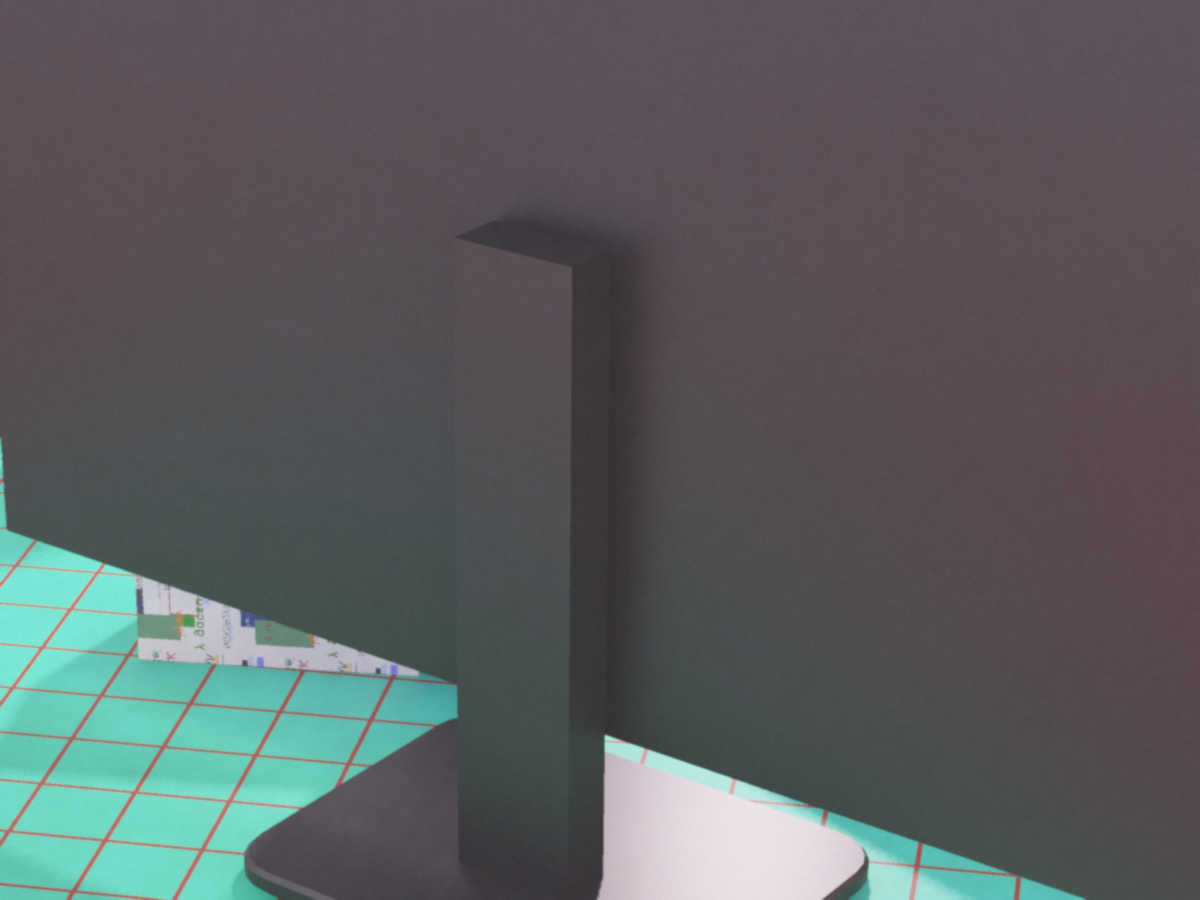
(1) how far away is point [485, 479] from the camera in this shot
Answer in metres. Tell me briefly.
Solution: Point [485, 479] appears at a camera distance of 1.26 m.
(2) From the camera, how far is point [1002, 802], in metres? Tell me briefly.
Solution: The distance from the camera to point [1002, 802] is 1.20 m.
(3) Checking: how far is point [227, 191] from my camera right now, in metres? Tell me briefly.
Solution: The depth at point [227, 191] is 1.33 m.
(4) Find the depth of point [700, 479]. Answer in metres. Tell me briefly.
Solution: The z-distance from the camera to point [700, 479] is 1.23 m.
(5) distance camera point [413, 155]
Answer in metres. Use a full sentence.
Solution: From where the picture was taken, point [413, 155] is about 1.26 m away.
(6) What's the camera's distance to point [729, 286], in metres? Tell me briefly.
Solution: The photo places point [729, 286] at a depth of 1.20 m.
(7) depth from camera for point [516, 475]
Answer in metres. Use a full sentence.
Solution: From where the picture was taken, point [516, 475] is about 1.25 m away.
